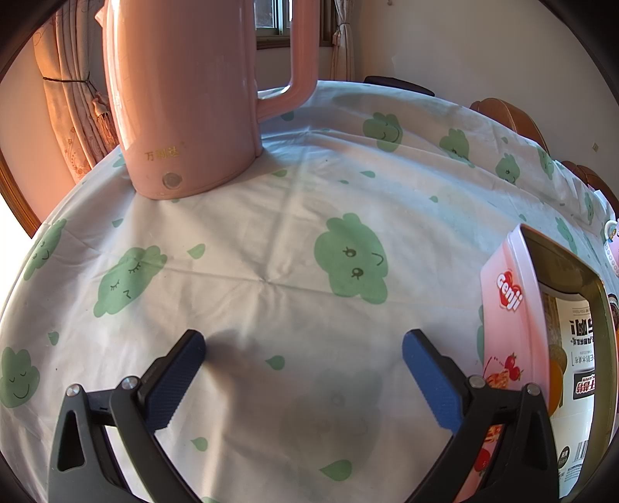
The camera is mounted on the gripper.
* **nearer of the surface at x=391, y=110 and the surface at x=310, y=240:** surface at x=310, y=240
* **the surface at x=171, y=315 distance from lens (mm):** 117
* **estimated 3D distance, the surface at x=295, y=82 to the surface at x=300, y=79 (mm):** 6
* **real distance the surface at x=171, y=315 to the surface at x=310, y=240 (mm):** 95
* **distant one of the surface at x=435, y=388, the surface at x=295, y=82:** surface at x=295, y=82
